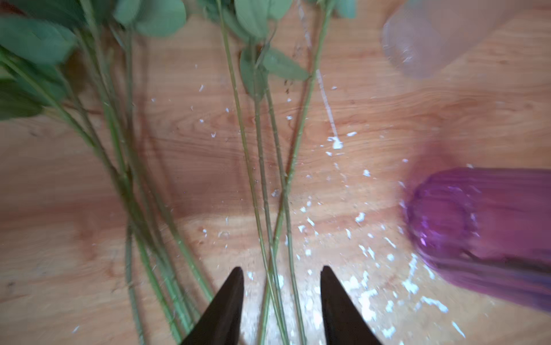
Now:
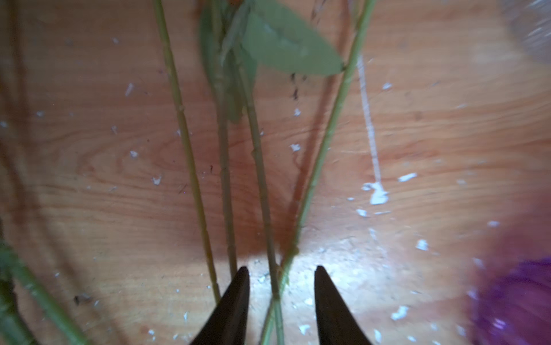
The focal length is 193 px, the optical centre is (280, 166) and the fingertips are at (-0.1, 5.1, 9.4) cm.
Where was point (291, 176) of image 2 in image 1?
[288, 133]
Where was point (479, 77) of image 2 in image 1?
[381, 83]
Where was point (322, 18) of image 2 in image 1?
[298, 56]
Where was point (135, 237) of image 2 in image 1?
[199, 167]
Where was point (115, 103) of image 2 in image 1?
[193, 95]
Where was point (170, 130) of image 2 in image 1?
[222, 108]
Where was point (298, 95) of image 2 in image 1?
[289, 91]
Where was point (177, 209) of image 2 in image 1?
[224, 151]
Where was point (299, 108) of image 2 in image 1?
[290, 98]
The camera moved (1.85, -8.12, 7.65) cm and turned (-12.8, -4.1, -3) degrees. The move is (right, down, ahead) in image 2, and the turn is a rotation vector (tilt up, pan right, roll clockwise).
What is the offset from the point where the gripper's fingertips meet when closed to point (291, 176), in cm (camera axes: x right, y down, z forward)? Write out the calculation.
Match in image 1: (288, 133)
Lens distortion: small
Without the rotation = (288, 133) rotated by (12.8, 4.1, 3) degrees = (306, 87)
Disparity in y = 87 - 176 = -89 px
Pixels from centre = 87 - 166 = -79 px
Depth = (focal length * move down - pixels from centre * move ahead) / disparity = (193 * (-8.12) - (-79) * 7.65) / (-89) = (-1567.16 - (-604.35)) / (-89) = -962.81 / (-89) = 10.8 cm
Right of the camera = (x - centre x) * depth / focal length = (291 - 280) * 10.8 / 193 = 0.6 cm
Down from the camera = (y - centre y) * depth / focal length = (176 - 166) * 10.8 / 193 = 0.6 cm
From the fingertips = (right, down, depth) - fingertips = (0.6, 0.6, 10.8) - (-0.1, 5.1, 9.4) = (0.7, -4.5, 1.4) cm
Between the fingers? no
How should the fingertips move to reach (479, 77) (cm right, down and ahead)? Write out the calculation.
Match in image 1: (381, 83)
Lens distortion: small
Without the rotation = (381, 83) rotated by (12.8, 4.1, 3) degrees = (421, 27)
Disparity in x = 421 - 479 = -58 px
Pixels from centre = 421 - 280 = 141 px
Depth = (focal length * move right - pixels from centre * move ahead) / disparity = (193 * 1.85 - 141 * 7.65) / (-58) = (357.05 - 1078.65) / (-58) = -721.6 / (-58) = 12.4 cm
Right of the camera ≈ 12.9 cm
Down from the camera ≈ -5.3 cm
From the fingertips = (right, down, depth) - fingertips = (12.9, -5.3, 12.4) - (-0.1, 5.1, 9.4) = (13.0, -10.4, 3.0) cm
Between the fingers? no
